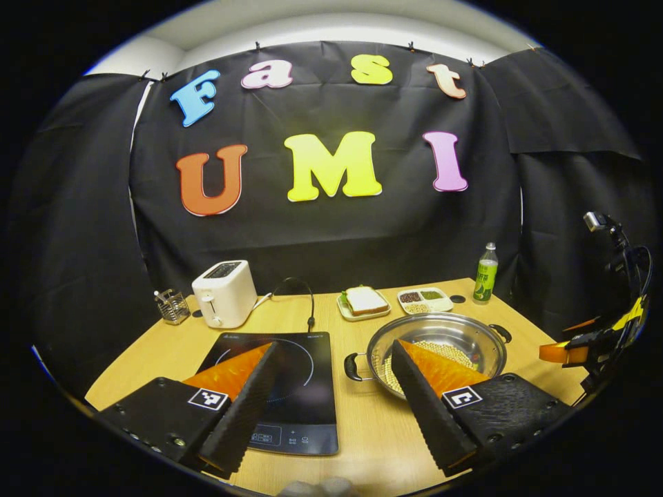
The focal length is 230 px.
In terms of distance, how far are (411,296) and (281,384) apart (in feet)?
1.535

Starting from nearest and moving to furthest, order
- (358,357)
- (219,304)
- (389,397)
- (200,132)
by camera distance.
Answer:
(389,397)
(358,357)
(219,304)
(200,132)

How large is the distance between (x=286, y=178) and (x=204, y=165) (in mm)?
346

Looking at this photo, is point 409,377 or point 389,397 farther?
point 389,397

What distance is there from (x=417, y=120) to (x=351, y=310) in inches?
33.75

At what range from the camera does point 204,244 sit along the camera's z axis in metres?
0.752

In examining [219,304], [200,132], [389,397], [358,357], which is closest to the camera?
[389,397]

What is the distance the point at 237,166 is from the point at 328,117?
40.0 centimetres

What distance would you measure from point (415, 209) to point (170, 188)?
974 millimetres

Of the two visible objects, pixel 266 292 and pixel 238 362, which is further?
pixel 266 292

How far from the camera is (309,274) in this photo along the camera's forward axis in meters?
0.804

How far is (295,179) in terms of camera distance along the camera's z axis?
0.749m

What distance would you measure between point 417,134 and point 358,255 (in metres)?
0.607

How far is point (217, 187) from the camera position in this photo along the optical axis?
721 millimetres

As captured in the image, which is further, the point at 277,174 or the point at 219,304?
the point at 277,174

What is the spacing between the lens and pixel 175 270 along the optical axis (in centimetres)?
75.4

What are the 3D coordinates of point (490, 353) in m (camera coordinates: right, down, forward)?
(0.278, 0.209, 0.268)

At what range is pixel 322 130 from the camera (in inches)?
28.09

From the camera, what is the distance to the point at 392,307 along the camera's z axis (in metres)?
0.596

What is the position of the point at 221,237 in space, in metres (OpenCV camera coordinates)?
(-0.415, -0.047, 0.757)

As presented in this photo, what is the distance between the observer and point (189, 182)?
2.283 feet

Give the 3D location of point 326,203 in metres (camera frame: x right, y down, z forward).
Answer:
(-0.019, -0.183, 0.768)

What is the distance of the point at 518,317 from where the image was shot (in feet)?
1.327
